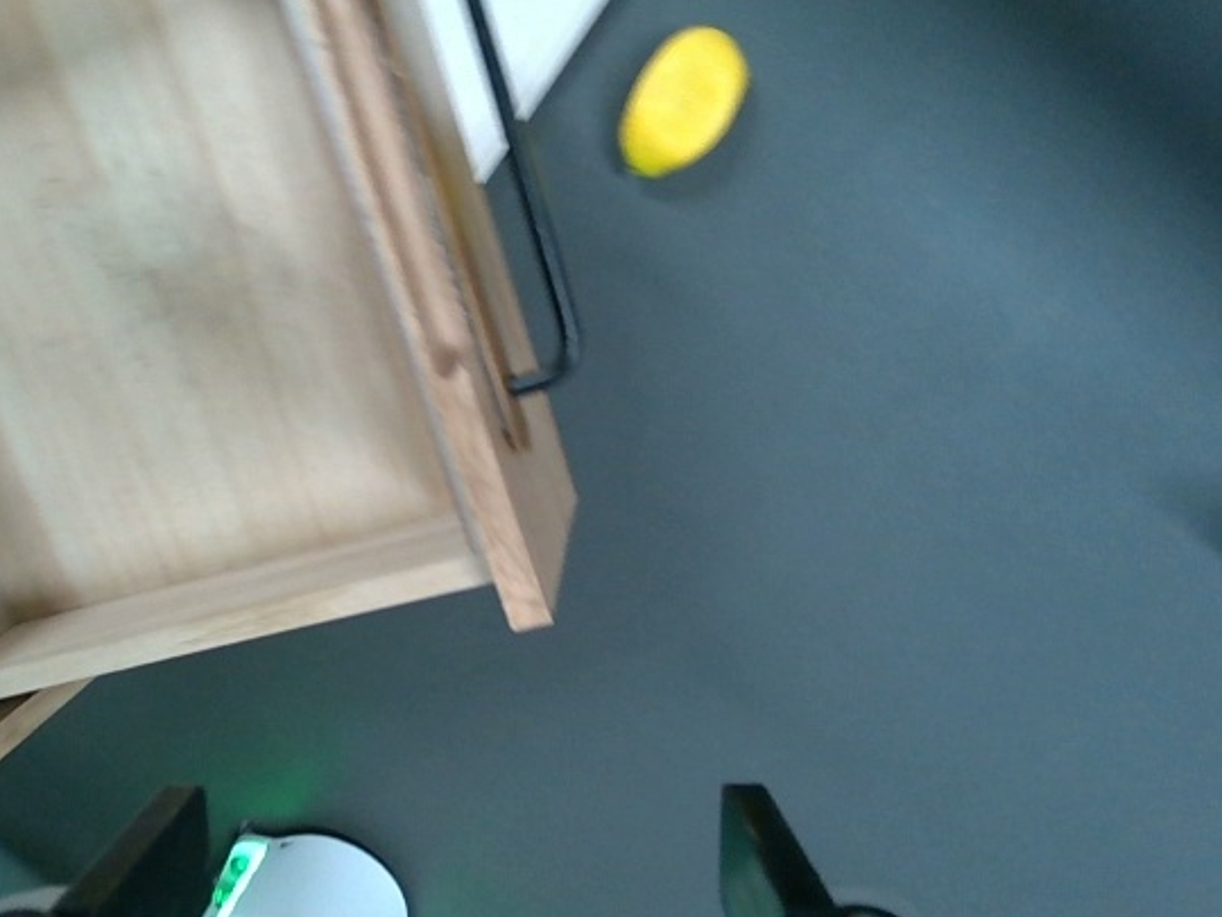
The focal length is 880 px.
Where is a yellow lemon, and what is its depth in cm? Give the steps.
Location: (684, 103)
Endpoints: (639, 79), (726, 128)
Apparent size = √((726 - 639)² + (128 - 79)²) = 100 px
Actual size ≈ 5.5 cm
Distance = focal length · actual size / apparent size = 880 · 5.5 / 100 = 48.4 cm
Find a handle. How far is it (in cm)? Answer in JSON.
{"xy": [512, 386], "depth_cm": 32.0}
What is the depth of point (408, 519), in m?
0.38
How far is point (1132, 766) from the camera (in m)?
0.61
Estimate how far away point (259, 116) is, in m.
0.34
